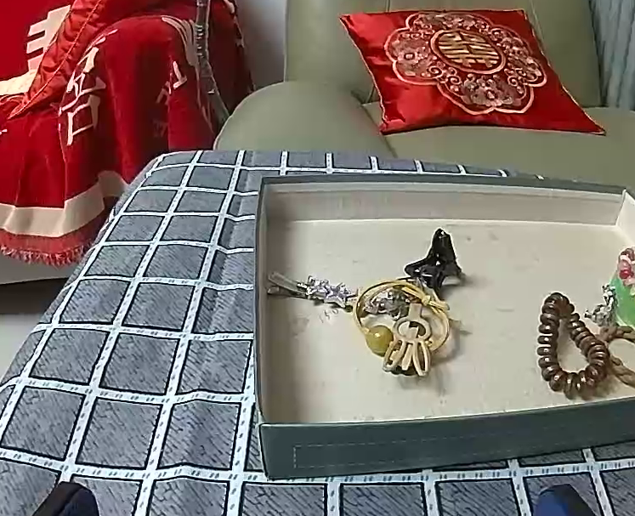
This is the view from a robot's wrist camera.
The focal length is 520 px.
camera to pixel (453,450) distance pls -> 0.193 m or so.
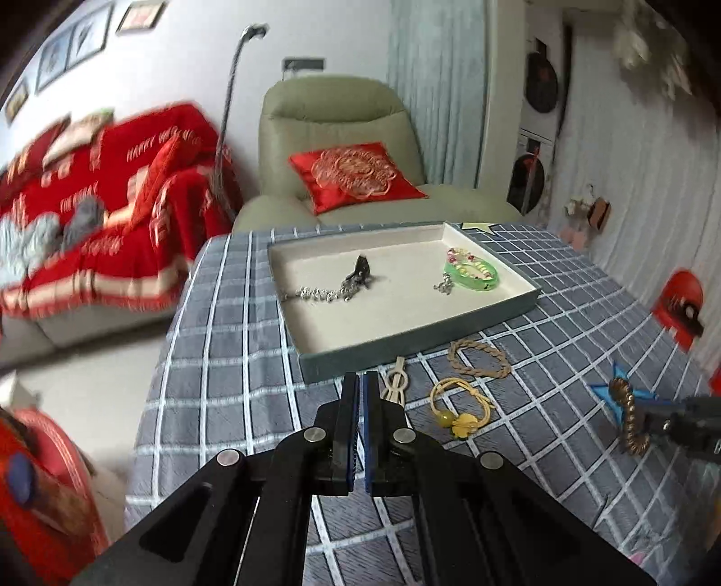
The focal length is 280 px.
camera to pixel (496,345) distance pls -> 0.260 m or so.
